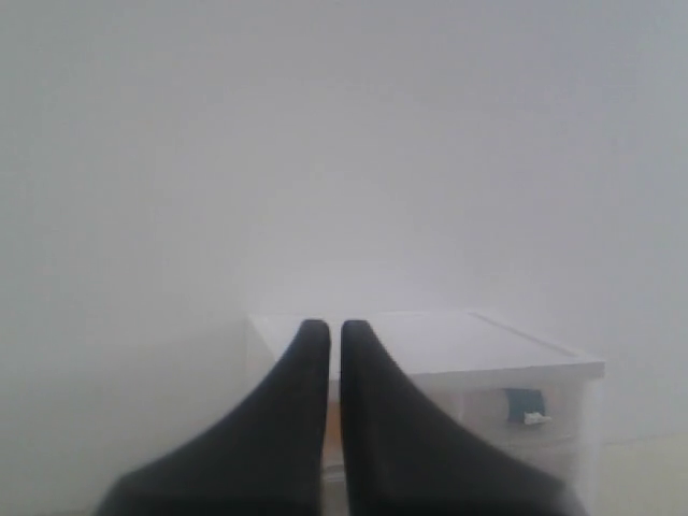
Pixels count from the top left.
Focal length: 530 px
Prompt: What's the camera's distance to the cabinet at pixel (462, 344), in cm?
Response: 60.2

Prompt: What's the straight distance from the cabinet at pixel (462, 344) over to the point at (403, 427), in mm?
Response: 555

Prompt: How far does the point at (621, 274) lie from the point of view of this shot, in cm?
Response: 86.6

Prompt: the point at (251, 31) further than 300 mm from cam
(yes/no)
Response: Yes.

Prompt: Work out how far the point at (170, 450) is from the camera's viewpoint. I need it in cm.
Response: 67.7

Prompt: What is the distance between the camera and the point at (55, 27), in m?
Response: 0.588

